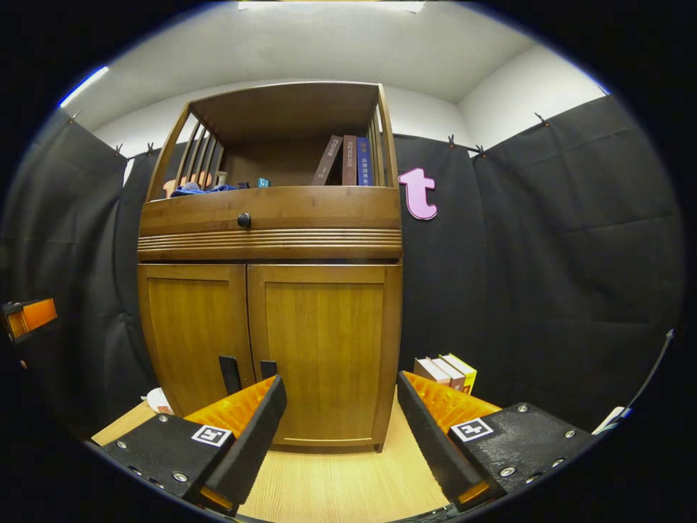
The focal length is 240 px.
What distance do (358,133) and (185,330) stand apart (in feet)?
2.965

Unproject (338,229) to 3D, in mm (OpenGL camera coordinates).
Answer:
(-17, 65, -409)

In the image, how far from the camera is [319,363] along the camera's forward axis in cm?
39.5

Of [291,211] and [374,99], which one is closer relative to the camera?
[291,211]

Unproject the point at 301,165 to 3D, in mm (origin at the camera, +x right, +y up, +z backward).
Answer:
(-175, 420, -805)

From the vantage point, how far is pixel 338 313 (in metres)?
0.401

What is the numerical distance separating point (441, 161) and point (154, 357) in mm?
1487

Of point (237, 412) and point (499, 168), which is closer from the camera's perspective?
point (237, 412)

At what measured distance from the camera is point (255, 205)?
39.4 cm

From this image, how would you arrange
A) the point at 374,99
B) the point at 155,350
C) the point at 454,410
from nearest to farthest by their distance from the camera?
the point at 454,410, the point at 155,350, the point at 374,99

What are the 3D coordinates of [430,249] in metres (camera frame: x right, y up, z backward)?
(0.378, 0.063, -1.011)

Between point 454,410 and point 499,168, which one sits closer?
point 454,410

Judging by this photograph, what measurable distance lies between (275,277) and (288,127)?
2.215 feet

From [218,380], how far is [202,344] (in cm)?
10.2

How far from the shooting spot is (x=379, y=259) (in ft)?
1.361

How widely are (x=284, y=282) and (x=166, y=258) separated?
26.1 centimetres

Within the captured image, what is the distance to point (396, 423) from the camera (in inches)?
23.44

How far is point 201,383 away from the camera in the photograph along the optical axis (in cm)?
37.2

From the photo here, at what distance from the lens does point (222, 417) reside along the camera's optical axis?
0.078 m

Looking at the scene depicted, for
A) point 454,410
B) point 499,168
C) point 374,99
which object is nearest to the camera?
point 454,410

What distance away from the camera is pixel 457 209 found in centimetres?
104.2

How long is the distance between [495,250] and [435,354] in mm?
660

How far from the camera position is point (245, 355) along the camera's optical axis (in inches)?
15.32
